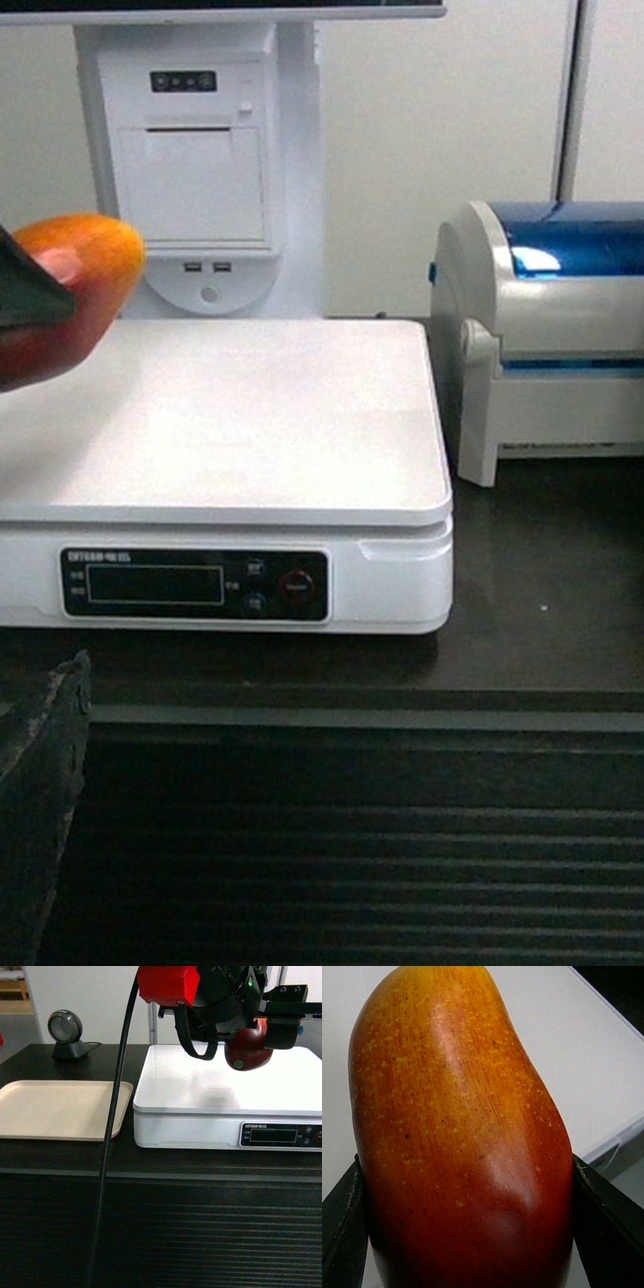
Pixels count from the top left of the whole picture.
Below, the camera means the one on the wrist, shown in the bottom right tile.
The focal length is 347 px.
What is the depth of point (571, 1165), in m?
0.09
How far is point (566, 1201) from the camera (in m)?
0.08
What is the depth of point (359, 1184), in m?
0.08
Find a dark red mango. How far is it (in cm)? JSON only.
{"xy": [460, 1124], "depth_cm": 7.5}
